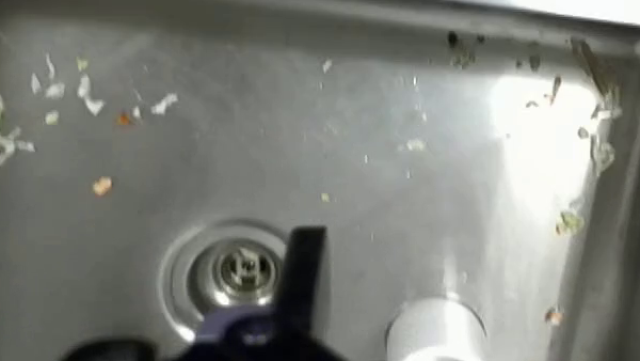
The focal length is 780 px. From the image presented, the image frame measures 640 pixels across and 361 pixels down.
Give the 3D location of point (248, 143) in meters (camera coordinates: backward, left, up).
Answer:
(-0.621, 0.055, 0.029)

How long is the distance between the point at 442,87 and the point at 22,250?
0.36m

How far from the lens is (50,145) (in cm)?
63.2

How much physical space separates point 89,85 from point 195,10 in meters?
0.10

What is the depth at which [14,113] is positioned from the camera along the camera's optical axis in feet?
2.06

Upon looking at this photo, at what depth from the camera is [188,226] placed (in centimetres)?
64.2

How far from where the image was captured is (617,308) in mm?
620

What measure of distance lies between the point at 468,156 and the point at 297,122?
13.8cm

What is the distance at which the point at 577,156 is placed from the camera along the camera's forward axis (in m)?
0.61

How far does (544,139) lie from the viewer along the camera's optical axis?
606 millimetres

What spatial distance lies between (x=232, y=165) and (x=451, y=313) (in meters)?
0.21

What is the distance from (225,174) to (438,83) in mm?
183

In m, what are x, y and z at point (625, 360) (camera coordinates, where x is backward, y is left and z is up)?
(-0.603, -0.242, -0.143)

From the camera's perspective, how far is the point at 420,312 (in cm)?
62.0

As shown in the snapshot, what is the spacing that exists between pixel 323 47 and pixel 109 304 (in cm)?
27.7

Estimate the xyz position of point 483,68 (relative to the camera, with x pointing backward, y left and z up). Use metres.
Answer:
(-0.595, -0.127, 0.086)

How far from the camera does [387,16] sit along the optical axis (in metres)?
0.59

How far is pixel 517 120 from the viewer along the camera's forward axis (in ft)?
1.98
